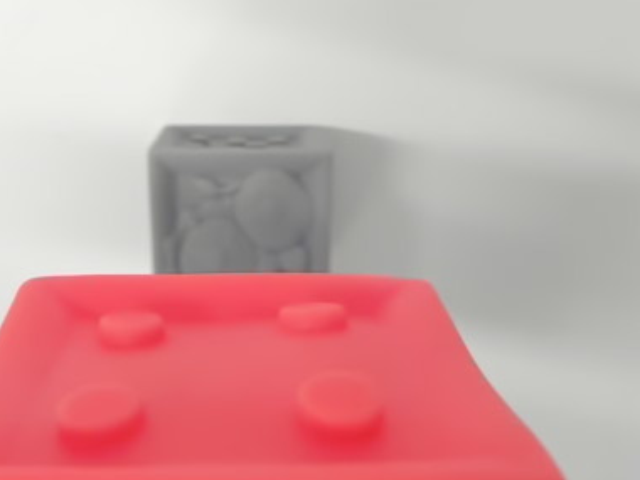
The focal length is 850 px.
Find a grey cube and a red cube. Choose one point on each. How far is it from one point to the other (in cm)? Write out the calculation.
Grey cube: pixel (238, 191), depth ≈ 24.6 cm
Red cube: pixel (229, 442), depth ≈ 7.3 cm
Gap in the image plane ≈ 3.7 cm
Depth gap = 24.6 - 7.3 = 17.3 cm
Straight-line distance = sqrt(gap in the image plane^2 + depth gap^2) = sqrt(3.7^2 + 17.3^2) = 17.7 cm
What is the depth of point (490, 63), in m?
0.287
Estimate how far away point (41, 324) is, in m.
0.097
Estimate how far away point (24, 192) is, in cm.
29.9
